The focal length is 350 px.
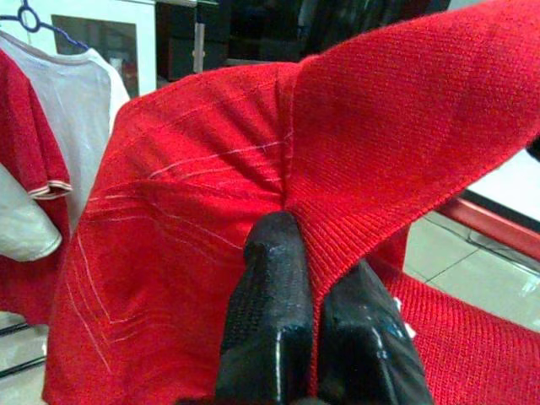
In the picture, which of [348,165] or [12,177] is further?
[12,177]

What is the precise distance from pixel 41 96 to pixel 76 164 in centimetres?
13.2

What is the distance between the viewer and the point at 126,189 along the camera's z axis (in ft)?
0.408

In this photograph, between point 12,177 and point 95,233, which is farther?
point 12,177

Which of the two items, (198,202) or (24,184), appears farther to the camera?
(24,184)

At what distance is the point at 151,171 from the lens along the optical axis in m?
0.117

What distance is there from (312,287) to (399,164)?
0.108 feet

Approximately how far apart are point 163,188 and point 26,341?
1.012 meters

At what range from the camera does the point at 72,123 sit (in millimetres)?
634

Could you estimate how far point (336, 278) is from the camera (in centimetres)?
6.4

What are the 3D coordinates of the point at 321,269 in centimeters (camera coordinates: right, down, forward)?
(0.9, 1.3, 6.7)

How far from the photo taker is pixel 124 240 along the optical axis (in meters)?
0.128

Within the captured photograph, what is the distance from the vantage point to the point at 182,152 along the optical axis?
0.113m

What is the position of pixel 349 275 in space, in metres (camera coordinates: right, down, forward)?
(0.015, 0.014, 0.066)

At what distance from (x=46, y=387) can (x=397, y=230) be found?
0.150 m

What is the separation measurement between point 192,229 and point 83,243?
4.8cm

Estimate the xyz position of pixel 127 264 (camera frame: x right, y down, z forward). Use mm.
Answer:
(-55, 23, 130)

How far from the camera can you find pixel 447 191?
0.217ft

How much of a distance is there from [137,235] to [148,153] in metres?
0.031

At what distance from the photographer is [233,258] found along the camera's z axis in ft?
0.351

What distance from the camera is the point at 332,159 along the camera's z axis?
0.090m

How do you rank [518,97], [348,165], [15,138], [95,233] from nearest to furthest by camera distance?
1. [518,97]
2. [348,165]
3. [95,233]
4. [15,138]

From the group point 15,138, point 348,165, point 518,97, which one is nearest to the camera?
point 518,97
